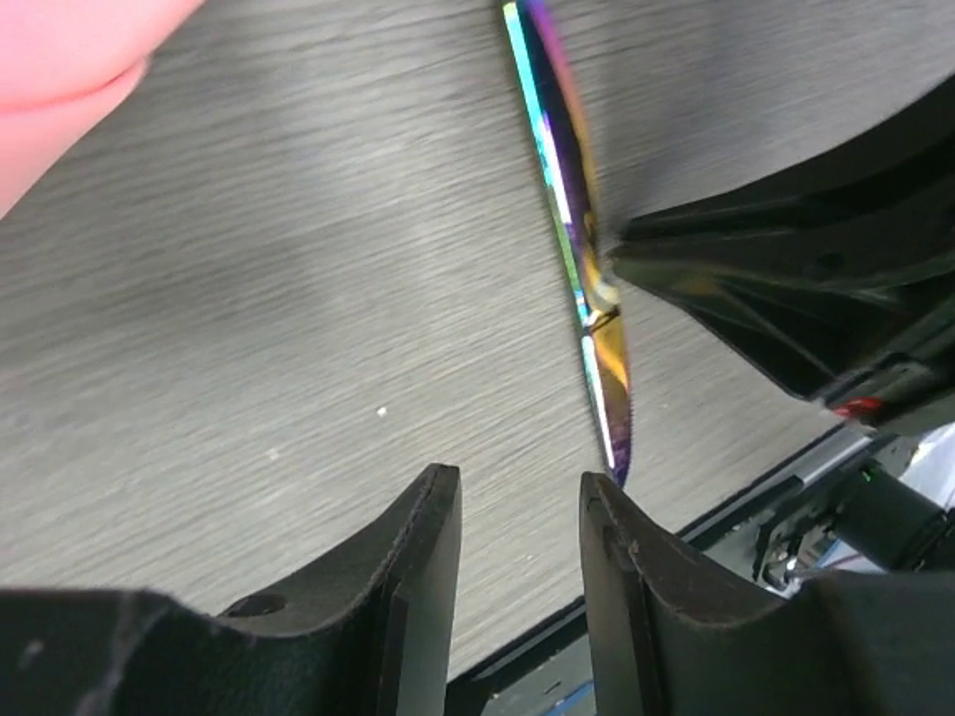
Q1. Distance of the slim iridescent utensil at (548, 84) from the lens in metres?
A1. Looks like 0.178 m.

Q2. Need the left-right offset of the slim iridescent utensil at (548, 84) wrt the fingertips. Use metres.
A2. 0.008 m right, more or less.

